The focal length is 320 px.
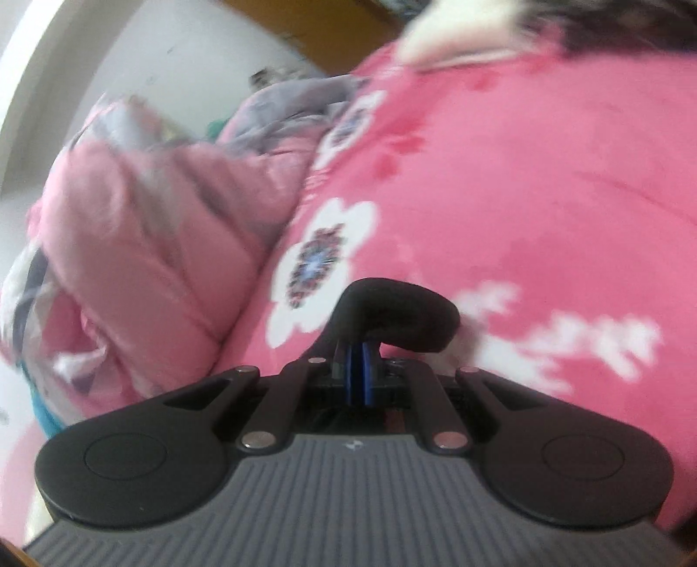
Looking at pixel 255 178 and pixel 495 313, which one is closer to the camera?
pixel 495 313

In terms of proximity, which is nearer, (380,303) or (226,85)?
(380,303)

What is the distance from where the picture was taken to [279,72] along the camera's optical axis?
210.6 cm

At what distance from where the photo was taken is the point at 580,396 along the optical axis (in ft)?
0.346

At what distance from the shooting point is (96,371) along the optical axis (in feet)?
1.438

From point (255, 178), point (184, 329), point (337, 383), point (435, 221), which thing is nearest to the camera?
point (337, 383)

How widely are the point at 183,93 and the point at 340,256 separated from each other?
2567mm

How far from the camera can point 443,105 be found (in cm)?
36.2

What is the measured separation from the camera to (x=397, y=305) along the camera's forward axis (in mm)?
149

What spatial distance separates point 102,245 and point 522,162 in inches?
20.23

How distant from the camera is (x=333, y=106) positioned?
2.614ft

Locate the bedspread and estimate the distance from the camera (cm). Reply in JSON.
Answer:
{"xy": [545, 196], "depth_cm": 17.5}

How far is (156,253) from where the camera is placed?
43.5 cm

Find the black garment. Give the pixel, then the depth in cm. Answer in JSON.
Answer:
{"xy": [401, 312], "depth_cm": 14.9}

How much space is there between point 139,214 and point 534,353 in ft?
1.661

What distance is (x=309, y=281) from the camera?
418 mm

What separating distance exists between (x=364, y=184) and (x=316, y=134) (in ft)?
1.435

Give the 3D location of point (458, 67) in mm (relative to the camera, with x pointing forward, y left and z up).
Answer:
(378, -147, 299)

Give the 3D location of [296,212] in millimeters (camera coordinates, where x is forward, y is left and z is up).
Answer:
(625, 116, 127)
